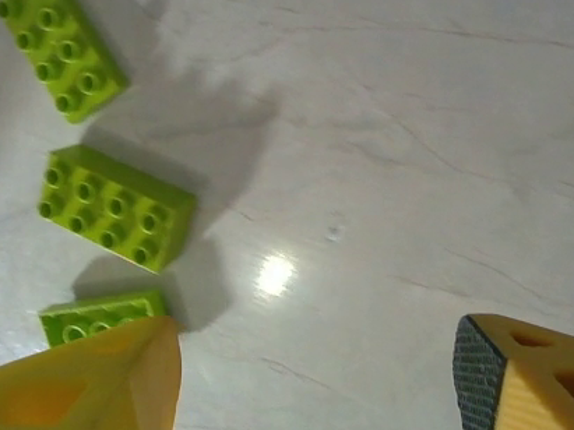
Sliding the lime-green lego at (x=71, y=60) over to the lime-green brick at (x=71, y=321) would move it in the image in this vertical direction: down.
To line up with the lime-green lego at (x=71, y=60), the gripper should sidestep left.
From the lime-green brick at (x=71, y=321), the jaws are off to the right as seen in the photo.
